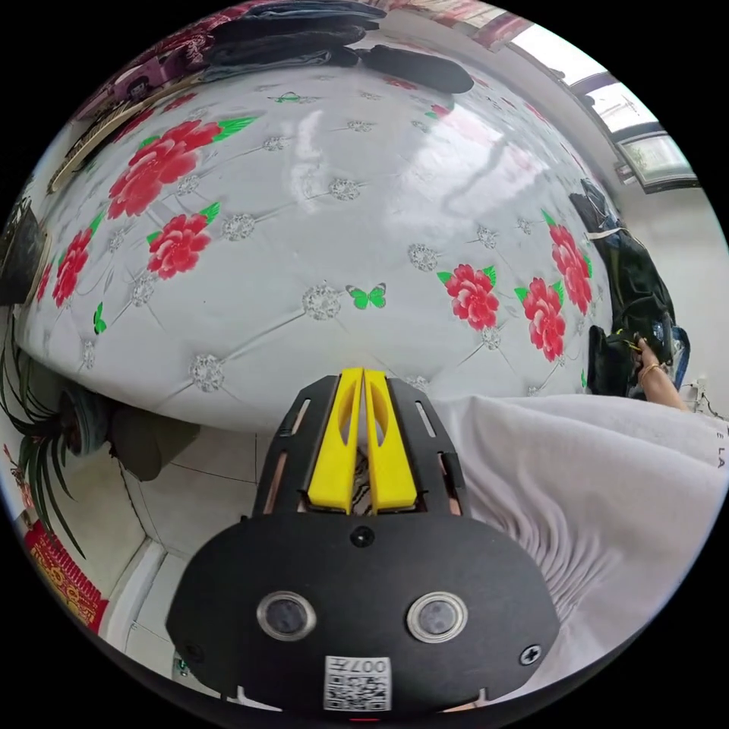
1. ok so the surface at (278, 380) and the surface at (512, 320), which one is further away from the camera in this shot
The surface at (512, 320) is the more distant one.
2. Where along the depth axis is the surface at (274, 380), counting from the camera? In inches, please.
Roughly 6.8 in.
3. Range to the surface at (246, 377)? In inches, please.
Close to 6.6 in.
4. What distance is the surface at (501, 329) from the camera at? In inches, please.
It's 9.7 in away.
5. Find the distance between the surface at (452, 388) and the camera. In inches, please.
Close to 8.4 in.
6. What is the true 3D distance from the surface at (274, 380) to the surface at (501, 329)? In inches, please.
10.8 in or so.
